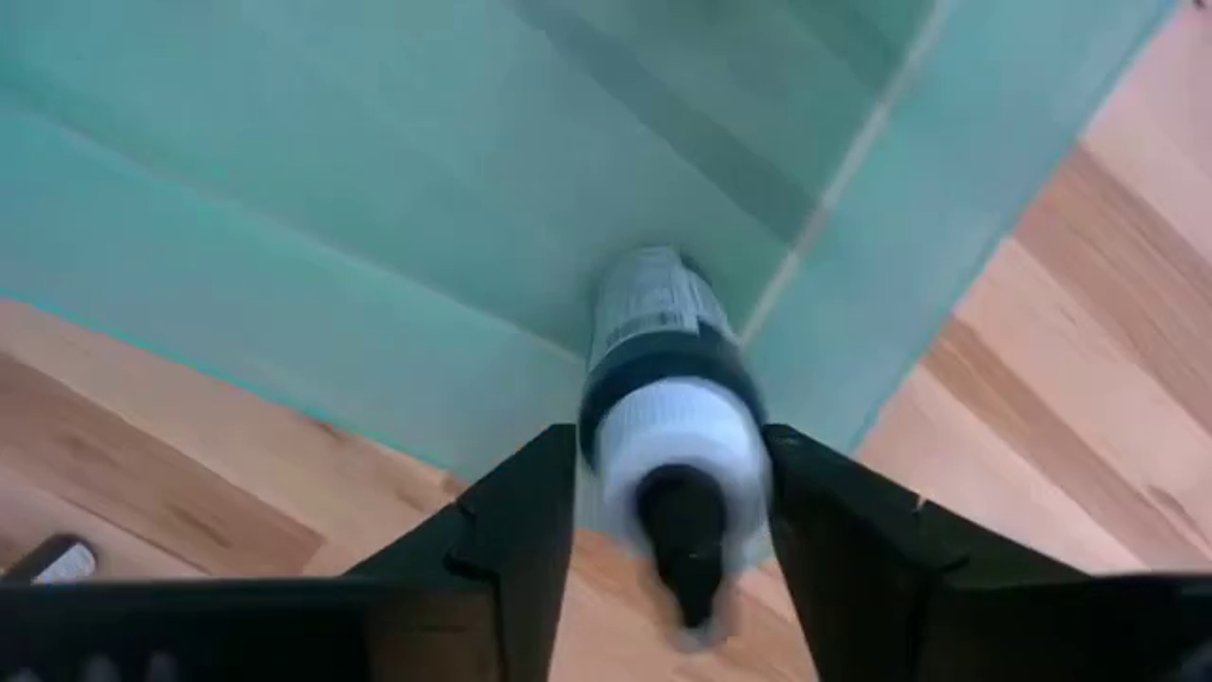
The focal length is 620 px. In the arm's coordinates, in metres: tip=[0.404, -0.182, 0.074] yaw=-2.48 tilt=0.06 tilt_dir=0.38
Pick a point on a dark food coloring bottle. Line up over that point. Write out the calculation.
Dark food coloring bottle: at (675, 427)
Spot straight below the gripper: (669, 447)
Gap right in the image ~ -0.001 m
Gap up in the image ~ 0.015 m
Image right, in the arm's axes = (cos(yaw), sin(yaw)) = (cos(-2.48), sin(-2.48)) = (-0.789, -0.614)
Image up, in the arm's axes = (-sin(yaw), cos(yaw)) = (0.614, -0.789)
Move = gap right * image right + gap up * image up = -0.001 * (-0.789, -0.614) + 0.015 * (0.614, -0.789) = (0.010, -0.011) m
Goal = tip + move = (0.404, -0.182) + (0.010, -0.011) = (0.414, -0.193) m
Length of the move = sqrt(0.010**2 + (-0.011)**2) = 0.015 m
Lined up before moving (within 0.02 m)? 0.015 < 0.02, so yes
